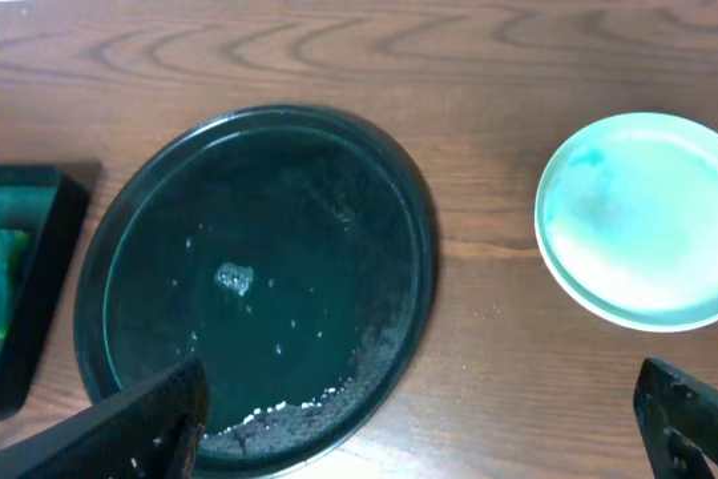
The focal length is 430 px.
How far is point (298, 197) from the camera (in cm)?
43.7
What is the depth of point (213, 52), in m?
0.527
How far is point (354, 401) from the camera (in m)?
0.365
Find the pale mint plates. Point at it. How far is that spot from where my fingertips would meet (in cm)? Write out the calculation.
Where the fingertips would meet: pixel (414, 396), depth ≈ 9.5 cm
Pale mint plates: pixel (654, 218), depth ≈ 37.2 cm
Forward = object depth − fingertip depth = 37.2 − 9.5 = 27.7 cm
Right of the fingertips ≈ 20.8 cm
Down from the fingertips ≈ -5.1 cm
Total distance = √(forward² + right² + down²) = √(27.7² + 20.8² + (-5.1)²) = 35.0 cm
